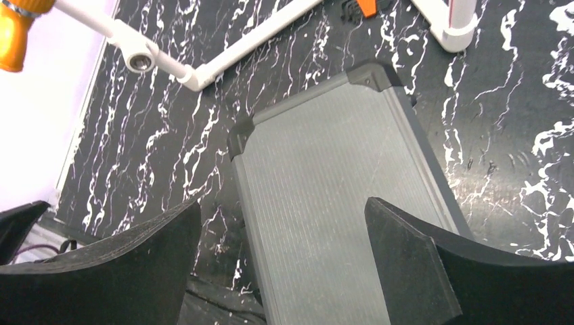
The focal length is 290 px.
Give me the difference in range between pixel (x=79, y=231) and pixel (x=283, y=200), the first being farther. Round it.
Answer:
by 0.29 meters
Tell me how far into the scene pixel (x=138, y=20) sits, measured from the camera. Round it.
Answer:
It's about 0.68 meters away.
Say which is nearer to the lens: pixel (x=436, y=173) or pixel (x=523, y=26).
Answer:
The closer one is pixel (x=436, y=173).
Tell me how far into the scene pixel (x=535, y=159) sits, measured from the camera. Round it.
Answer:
Somewhere near 0.31 meters.
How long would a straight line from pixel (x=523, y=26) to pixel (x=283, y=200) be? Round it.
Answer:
Straight line: 0.35 meters.
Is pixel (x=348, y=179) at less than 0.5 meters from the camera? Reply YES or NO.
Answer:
YES
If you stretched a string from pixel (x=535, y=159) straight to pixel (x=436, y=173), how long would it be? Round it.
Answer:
0.14 meters or so.
